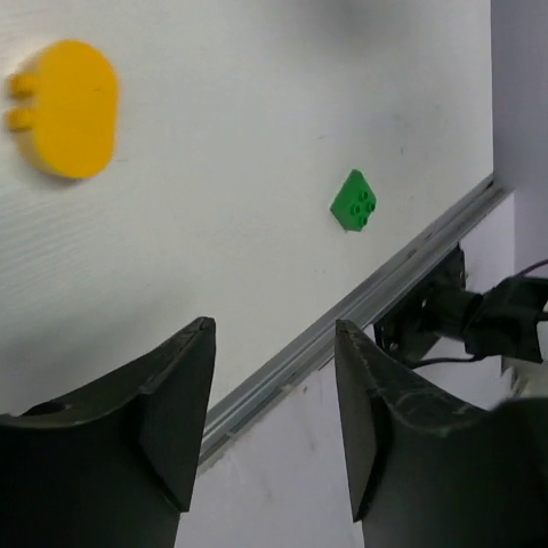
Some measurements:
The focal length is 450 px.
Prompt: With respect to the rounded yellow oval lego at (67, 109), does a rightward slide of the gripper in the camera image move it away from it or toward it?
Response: away from it

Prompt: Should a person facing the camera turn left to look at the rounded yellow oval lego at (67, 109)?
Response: no

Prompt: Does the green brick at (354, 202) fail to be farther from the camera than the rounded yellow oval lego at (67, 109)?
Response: no

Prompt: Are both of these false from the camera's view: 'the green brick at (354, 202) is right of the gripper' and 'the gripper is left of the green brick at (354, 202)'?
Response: no

